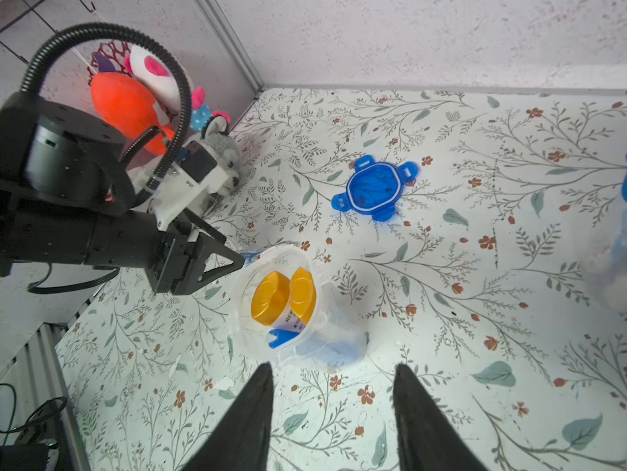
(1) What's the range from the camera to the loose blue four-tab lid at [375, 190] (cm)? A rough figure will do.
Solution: about 39 cm
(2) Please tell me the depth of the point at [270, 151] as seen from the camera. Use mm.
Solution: about 562 mm
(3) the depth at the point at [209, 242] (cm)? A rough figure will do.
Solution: about 30 cm
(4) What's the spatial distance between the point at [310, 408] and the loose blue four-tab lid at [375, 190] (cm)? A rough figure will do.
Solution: about 27 cm
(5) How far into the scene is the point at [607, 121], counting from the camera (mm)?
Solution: about 282 mm
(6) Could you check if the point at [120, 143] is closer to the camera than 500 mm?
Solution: yes
